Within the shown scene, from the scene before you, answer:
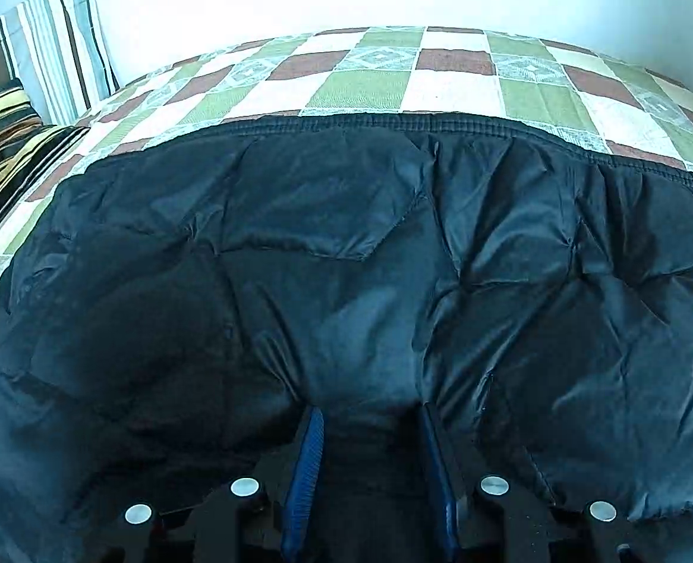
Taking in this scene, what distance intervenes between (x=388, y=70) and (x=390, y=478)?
0.406 meters

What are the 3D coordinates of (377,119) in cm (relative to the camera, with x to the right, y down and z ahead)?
(1.5, -8.8, 18.3)

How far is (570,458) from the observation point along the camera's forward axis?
8.9 cm

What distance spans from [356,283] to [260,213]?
0.060 metres

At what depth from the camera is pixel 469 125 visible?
16.7 cm

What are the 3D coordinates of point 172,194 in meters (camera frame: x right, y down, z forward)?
(-0.094, -0.049, 0.179)

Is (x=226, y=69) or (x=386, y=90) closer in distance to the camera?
(x=386, y=90)

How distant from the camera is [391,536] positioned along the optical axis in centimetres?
8.9

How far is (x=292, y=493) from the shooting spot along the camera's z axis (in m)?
0.071

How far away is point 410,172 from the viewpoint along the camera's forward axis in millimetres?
159

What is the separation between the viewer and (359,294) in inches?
5.21

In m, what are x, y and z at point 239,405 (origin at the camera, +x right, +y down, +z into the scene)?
(-0.038, 0.042, 0.119)

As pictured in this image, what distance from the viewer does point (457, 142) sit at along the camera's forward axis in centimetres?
16.2

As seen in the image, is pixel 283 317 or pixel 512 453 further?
pixel 283 317

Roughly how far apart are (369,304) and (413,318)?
1.6cm

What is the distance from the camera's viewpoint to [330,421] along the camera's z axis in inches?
4.64

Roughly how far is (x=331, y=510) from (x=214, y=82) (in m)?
0.563

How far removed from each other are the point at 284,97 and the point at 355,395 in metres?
0.350

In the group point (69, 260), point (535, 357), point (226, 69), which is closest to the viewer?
point (535, 357)

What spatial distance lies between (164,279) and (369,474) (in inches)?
4.64

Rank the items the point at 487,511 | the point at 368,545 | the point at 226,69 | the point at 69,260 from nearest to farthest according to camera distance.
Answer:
the point at 487,511 → the point at 368,545 → the point at 69,260 → the point at 226,69

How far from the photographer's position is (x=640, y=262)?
0.125m

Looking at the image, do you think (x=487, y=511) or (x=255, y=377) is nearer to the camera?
(x=487, y=511)
